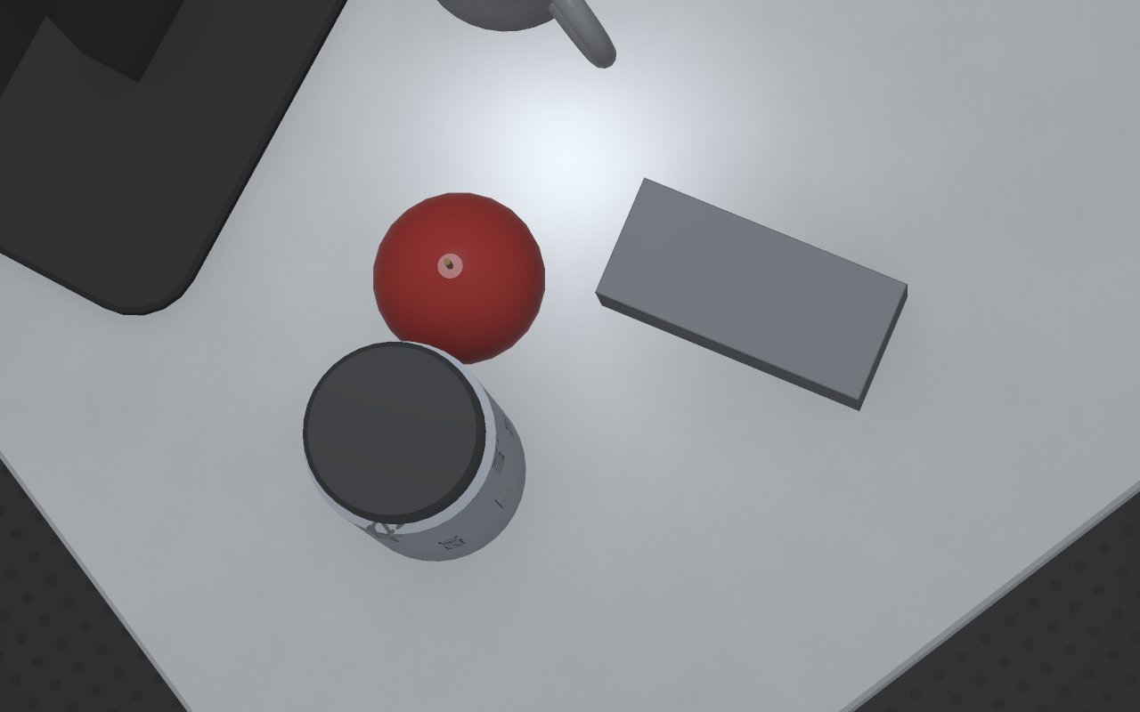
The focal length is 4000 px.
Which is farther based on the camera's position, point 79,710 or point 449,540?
point 79,710

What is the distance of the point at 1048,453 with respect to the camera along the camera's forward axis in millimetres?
1499

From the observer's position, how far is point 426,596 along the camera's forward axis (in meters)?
1.511

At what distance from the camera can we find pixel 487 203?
1485 millimetres

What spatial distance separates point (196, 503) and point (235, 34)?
0.181 meters

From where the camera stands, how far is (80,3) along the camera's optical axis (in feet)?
4.657

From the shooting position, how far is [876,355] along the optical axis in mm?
1476

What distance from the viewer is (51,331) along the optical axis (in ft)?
5.044

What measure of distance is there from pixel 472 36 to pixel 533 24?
2.5 centimetres

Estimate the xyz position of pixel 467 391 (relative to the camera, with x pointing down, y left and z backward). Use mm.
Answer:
(12, 36, -1382)

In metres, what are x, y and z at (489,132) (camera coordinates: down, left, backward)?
(-0.086, 0.031, -1.534)

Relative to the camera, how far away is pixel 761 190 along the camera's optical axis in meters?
1.522

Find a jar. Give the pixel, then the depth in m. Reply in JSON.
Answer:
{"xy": [413, 450], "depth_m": 1.380}

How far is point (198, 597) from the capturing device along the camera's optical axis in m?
1.518

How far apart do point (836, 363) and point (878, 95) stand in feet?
0.373

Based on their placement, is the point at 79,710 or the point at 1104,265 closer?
the point at 1104,265

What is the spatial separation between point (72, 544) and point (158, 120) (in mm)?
165
